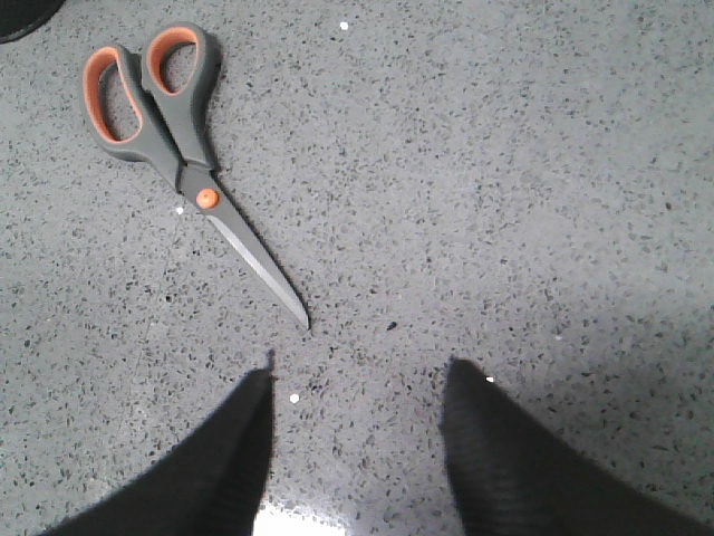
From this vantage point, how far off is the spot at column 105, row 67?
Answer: 30.7 cm
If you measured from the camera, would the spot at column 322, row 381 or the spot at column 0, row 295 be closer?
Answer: the spot at column 322, row 381
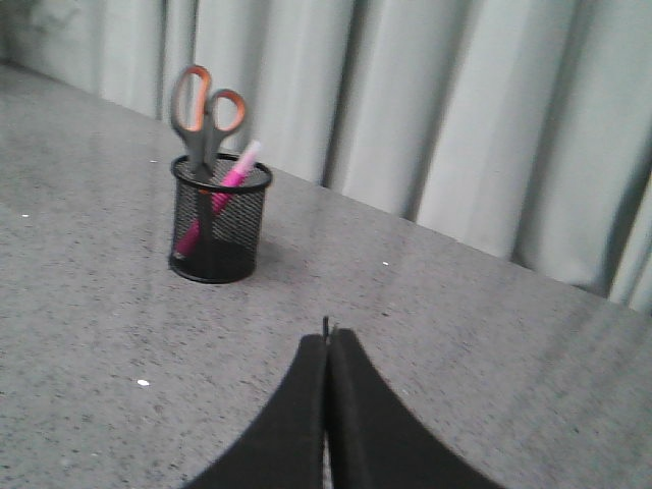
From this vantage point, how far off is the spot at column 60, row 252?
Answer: 44.8 cm
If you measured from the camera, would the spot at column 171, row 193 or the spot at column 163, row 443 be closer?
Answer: the spot at column 163, row 443
